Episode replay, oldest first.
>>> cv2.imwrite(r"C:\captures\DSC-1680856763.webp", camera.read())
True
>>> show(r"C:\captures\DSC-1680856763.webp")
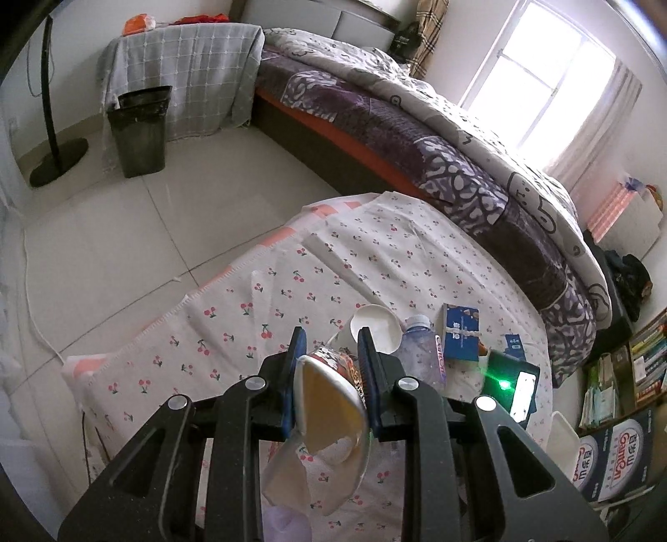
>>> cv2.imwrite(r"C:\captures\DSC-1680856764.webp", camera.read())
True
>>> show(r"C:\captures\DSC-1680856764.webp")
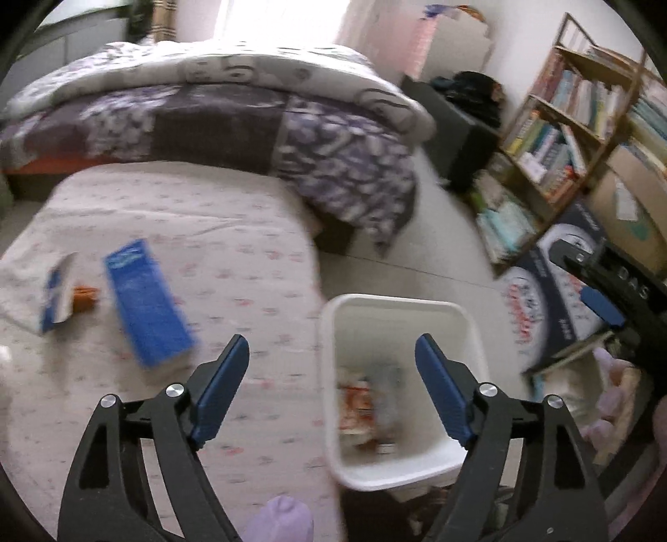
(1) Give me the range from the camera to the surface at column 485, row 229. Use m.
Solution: 0.852
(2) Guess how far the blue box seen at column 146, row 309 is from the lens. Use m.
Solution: 0.180
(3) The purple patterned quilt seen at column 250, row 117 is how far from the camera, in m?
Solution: 0.358
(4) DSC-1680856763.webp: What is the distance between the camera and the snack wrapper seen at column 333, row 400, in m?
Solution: 0.079
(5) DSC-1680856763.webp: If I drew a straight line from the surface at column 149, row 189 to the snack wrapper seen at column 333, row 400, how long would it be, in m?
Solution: 0.871
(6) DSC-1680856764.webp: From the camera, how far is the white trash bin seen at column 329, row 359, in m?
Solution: 0.239
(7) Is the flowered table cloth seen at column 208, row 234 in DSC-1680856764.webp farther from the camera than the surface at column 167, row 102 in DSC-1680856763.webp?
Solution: No
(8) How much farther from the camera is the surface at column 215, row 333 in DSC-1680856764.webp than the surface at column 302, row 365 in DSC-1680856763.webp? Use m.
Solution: 0.141
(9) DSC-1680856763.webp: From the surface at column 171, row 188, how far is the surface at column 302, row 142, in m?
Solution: 0.496
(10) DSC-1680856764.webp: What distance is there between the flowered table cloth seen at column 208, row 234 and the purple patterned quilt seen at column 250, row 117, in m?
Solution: 0.226
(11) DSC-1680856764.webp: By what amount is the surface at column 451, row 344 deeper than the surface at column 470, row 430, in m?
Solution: 0.286
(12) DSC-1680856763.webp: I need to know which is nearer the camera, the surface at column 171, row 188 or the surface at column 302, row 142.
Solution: surface at column 171, row 188
